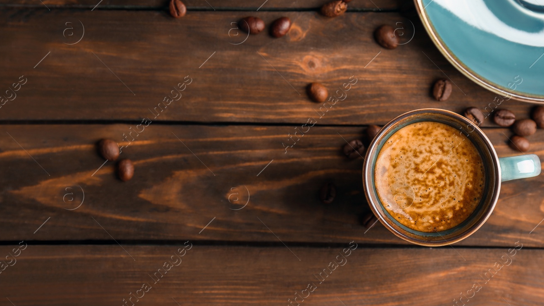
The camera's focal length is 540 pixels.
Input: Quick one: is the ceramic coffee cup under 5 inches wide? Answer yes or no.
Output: yes
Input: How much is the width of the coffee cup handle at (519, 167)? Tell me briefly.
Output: Approximately 0.4 inches.
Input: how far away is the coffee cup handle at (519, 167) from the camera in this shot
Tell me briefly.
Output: 10.1 inches or so.
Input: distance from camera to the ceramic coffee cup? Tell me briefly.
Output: Somewhere near 10.4 inches.
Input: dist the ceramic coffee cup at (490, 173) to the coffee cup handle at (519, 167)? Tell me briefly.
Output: Best guess: 0.6 inches.
